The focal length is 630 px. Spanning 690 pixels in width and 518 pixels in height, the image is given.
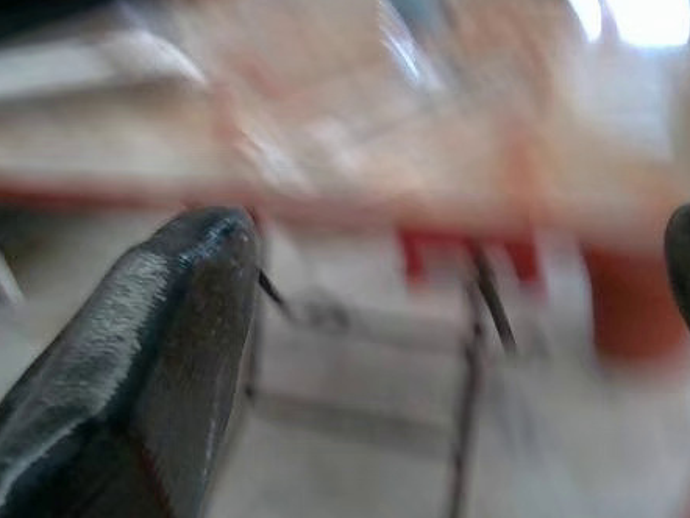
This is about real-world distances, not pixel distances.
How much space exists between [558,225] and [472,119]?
0.162 m

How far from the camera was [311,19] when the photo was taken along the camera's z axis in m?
0.839

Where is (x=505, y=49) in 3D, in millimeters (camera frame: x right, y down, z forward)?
(156, -206, 609)

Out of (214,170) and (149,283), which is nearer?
(149,283)

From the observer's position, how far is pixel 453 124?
0.463 metres

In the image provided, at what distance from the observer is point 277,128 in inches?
19.80

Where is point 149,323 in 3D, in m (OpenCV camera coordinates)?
(-0.020, 0.007, 0.065)

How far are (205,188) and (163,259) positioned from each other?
367mm

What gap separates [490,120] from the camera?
456 mm

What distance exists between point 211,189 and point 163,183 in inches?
1.75

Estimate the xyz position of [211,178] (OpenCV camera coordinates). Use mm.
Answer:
(-93, -56, 441)

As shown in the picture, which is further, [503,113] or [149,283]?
[503,113]

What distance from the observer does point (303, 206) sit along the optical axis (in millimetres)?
385

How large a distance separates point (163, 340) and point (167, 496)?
16 millimetres

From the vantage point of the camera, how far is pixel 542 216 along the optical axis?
1.110 feet

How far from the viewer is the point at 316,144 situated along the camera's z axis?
46.3 centimetres

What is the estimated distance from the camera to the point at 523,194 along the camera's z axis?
360mm

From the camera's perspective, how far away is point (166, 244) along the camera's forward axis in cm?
7.8
